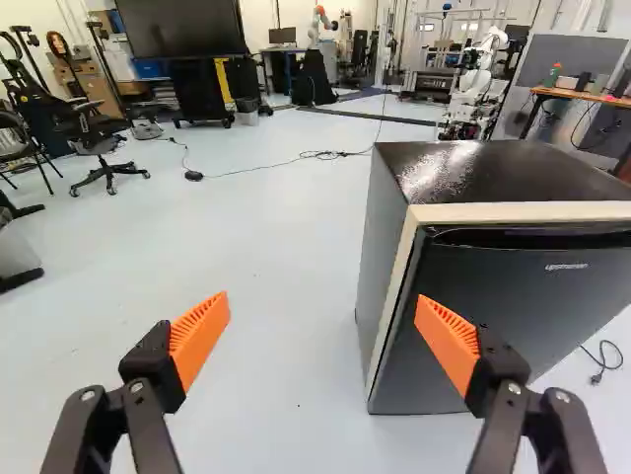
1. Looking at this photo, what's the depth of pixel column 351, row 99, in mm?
5751 millimetres
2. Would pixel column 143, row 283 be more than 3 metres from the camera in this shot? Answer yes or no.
no
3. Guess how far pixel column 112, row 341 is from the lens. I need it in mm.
1016 millimetres
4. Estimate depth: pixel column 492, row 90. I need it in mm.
2398 millimetres
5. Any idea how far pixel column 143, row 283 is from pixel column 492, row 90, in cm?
347.6 centimetres
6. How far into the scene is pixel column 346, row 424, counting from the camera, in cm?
79.3 centimetres
